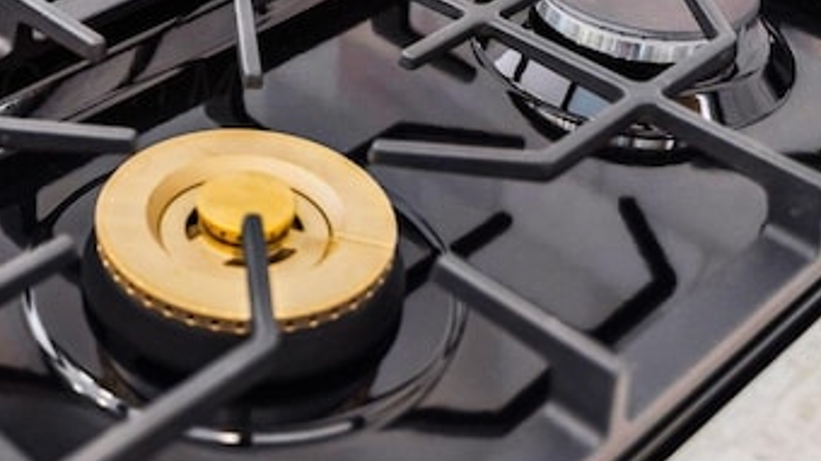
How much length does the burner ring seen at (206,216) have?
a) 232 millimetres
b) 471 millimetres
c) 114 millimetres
c)
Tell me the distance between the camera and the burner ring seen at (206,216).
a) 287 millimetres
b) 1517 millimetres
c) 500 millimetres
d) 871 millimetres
d)
